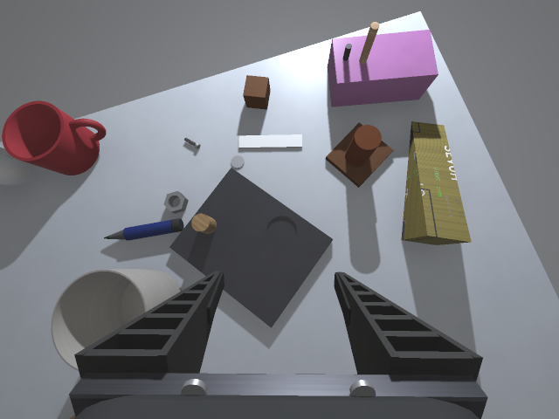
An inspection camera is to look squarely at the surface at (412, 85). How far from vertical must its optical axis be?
90°
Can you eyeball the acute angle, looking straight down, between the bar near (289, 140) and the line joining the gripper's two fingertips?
0°
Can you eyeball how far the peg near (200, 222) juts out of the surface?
0.03 metres
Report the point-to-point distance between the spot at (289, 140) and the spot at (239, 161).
0.08 metres
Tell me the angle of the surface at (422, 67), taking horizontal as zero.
0°
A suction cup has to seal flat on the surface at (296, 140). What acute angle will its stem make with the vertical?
0°
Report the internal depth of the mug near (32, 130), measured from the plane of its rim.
0.06 metres
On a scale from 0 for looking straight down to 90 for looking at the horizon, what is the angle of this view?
11°
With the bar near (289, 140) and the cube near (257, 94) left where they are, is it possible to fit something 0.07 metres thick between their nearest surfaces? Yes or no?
no
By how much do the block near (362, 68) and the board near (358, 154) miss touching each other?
0.03 metres
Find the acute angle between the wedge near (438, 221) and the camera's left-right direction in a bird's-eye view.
81°
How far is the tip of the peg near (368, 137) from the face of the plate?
0.06 metres
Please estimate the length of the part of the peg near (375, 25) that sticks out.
0.05 metres
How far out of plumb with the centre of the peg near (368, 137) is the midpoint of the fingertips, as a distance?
0.17 metres
